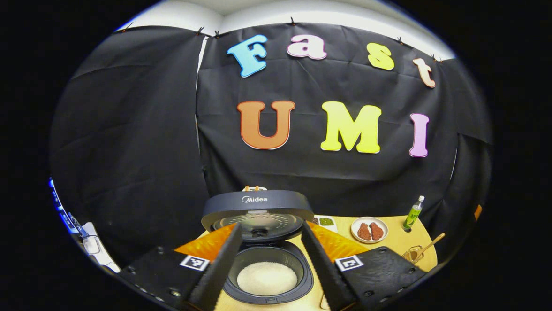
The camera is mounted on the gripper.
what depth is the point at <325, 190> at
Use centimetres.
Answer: 79cm
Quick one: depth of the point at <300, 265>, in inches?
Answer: 11in
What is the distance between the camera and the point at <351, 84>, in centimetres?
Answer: 65cm
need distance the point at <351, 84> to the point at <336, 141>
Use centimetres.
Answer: 37cm
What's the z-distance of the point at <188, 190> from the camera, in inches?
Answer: 31in
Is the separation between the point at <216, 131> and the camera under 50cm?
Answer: no
